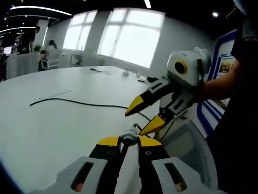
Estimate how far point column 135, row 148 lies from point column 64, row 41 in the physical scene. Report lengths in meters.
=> 5.150 m.
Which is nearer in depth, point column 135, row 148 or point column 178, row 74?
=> Point column 178, row 74.
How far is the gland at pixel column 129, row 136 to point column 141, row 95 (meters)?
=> 0.105 m.
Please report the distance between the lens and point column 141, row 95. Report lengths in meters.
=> 0.195 m.
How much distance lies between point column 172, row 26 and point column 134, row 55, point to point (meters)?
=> 1.353 m.
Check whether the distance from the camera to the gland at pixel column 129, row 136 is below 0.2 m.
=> Yes.
